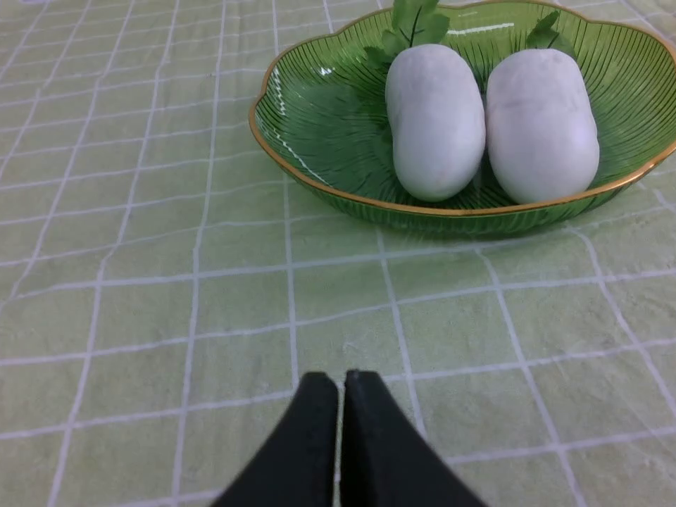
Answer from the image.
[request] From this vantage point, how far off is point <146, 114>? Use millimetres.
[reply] Looks like 463 millimetres.
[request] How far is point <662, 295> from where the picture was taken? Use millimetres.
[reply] Maybe 288 millimetres.
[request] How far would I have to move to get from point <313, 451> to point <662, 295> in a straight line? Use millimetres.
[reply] About 251 millimetres.
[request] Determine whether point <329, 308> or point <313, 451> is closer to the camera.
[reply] Point <313, 451>, by the look of it.
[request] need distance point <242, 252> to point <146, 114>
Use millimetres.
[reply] The distance is about 188 millimetres.
